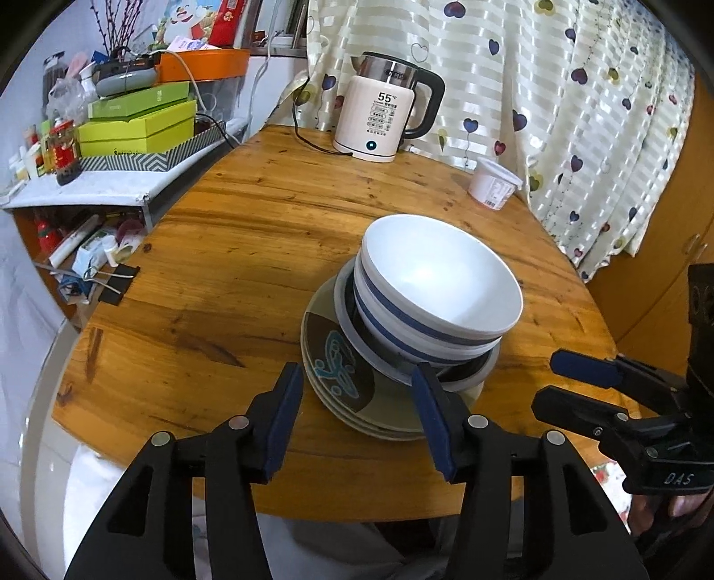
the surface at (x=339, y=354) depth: 18 cm
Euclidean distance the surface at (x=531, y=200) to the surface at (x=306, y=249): 85 cm
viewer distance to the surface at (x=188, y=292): 22 cm
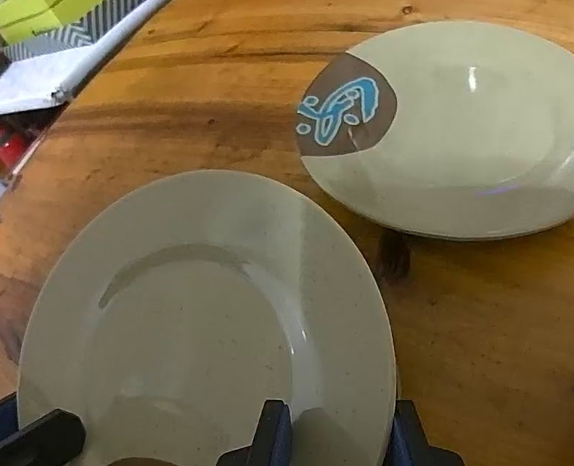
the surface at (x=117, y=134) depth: 30 cm
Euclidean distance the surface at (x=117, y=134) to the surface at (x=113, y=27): 26 cm
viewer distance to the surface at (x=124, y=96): 33 cm
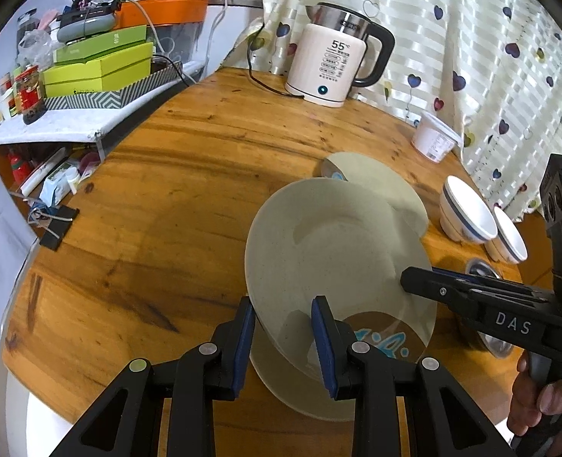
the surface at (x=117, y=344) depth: 12 cm
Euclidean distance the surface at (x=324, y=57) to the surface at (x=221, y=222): 41 cm
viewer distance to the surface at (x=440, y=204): 27 cm
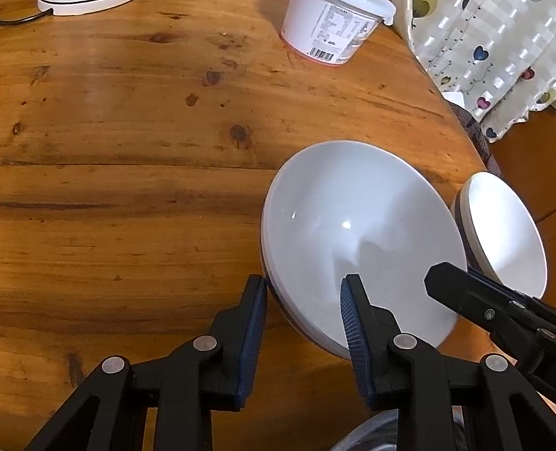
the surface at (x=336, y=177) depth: 15 cm
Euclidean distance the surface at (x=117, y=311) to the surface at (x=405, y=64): 47 cm
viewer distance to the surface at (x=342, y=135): 25 cm
